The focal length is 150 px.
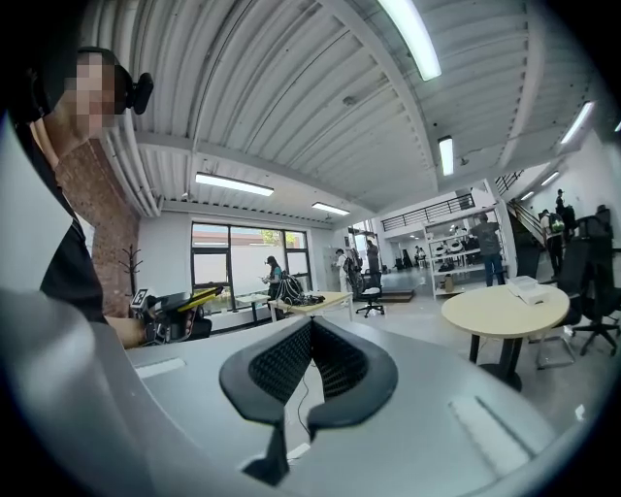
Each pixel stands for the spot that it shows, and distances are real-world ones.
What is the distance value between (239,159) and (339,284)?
4.239m

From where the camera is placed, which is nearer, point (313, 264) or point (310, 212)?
point (310, 212)

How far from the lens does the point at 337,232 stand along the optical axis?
19.622 feet

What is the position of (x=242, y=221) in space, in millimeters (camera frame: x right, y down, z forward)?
(-1880, -601, 3642)

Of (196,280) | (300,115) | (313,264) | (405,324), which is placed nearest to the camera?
(300,115)

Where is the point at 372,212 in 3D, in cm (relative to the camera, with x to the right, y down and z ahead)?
(187.9, -102.2, 437.6)

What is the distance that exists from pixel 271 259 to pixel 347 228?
393.3 centimetres

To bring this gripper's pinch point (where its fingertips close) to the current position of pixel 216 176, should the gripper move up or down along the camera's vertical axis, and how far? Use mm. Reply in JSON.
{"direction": "up", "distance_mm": 997}

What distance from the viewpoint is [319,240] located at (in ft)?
17.402

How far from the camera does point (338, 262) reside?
13.776 ft

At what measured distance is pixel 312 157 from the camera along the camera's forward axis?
210.0cm

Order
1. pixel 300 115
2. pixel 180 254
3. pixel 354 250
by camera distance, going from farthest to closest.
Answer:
pixel 354 250, pixel 180 254, pixel 300 115

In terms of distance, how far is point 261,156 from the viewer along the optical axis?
1916 mm

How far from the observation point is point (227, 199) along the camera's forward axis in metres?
2.912

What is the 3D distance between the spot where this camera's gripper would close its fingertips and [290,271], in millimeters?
4651

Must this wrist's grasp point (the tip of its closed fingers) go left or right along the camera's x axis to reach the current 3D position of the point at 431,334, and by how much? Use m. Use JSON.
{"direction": "right", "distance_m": 1.757}

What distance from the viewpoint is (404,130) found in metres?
1.559

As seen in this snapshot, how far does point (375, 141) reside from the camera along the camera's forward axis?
1805mm

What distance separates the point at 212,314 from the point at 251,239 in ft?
7.201

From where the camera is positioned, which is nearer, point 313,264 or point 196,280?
point 196,280

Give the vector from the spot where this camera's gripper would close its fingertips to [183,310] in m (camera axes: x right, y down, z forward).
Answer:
(-0.298, 0.103, 0.155)

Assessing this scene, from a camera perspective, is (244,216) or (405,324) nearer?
(405,324)

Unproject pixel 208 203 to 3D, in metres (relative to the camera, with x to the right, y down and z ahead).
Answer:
(-2.401, -0.942, 2.872)

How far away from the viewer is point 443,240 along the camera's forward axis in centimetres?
283.4

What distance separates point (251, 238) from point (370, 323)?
11.829 ft

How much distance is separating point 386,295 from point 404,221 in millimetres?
4015

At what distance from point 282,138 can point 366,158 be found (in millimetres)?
1429
